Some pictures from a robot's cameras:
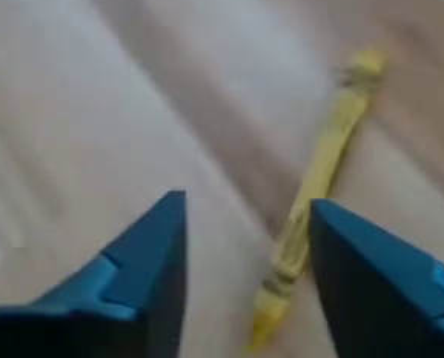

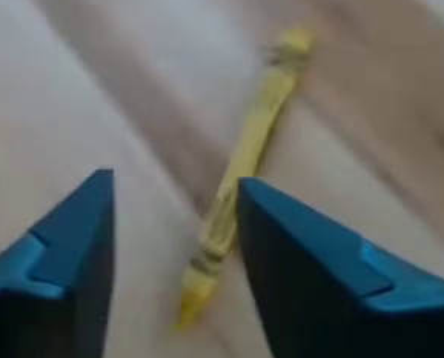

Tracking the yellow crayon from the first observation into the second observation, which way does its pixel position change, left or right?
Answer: left
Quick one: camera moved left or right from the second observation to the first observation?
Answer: left
